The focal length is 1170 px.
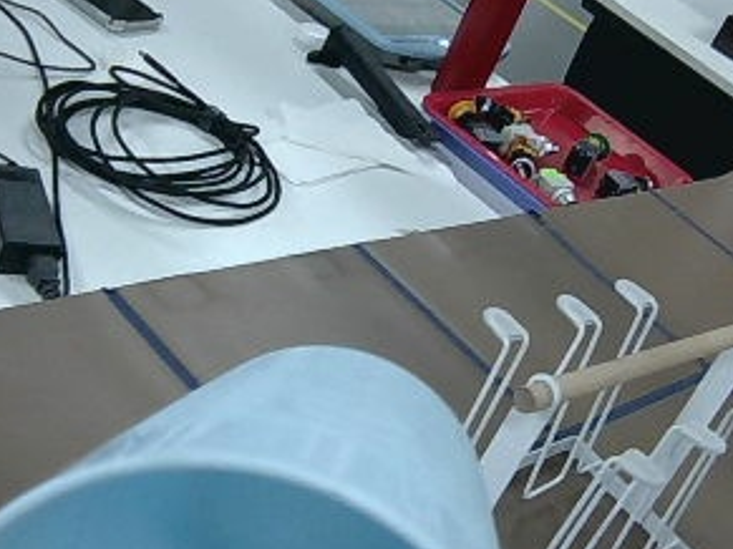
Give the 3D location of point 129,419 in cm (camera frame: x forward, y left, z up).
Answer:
(70.4, 14.0, -8.6)

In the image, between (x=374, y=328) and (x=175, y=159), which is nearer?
(x=374, y=328)

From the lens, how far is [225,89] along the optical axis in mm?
1272

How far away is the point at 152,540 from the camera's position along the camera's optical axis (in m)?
0.20

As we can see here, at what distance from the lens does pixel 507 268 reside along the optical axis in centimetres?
103.0

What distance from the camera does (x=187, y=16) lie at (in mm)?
1386

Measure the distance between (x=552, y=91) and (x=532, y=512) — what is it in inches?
35.14

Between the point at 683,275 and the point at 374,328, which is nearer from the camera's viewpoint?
the point at 374,328

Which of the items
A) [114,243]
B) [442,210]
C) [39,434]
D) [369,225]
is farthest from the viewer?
[442,210]

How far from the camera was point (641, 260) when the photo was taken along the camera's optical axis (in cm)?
114.8

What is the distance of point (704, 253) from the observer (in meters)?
1.22

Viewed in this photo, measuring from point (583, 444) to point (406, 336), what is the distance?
15.6 cm

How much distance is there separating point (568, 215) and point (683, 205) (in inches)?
8.19

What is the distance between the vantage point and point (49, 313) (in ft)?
2.48

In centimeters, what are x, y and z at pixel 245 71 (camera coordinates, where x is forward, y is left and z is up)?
(132.6, 13.6, 22.9)

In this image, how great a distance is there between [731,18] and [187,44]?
127.0cm

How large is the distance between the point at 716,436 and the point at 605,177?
2.644ft

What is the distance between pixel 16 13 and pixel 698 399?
82.9cm

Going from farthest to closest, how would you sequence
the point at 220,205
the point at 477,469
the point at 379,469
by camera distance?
the point at 220,205, the point at 477,469, the point at 379,469

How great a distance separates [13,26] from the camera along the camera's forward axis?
1.21 meters

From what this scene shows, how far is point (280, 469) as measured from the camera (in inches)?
5.59

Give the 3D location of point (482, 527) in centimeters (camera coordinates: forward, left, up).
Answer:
(16.5, -1.6, -3.6)

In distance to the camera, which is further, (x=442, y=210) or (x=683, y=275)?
(x=442, y=210)
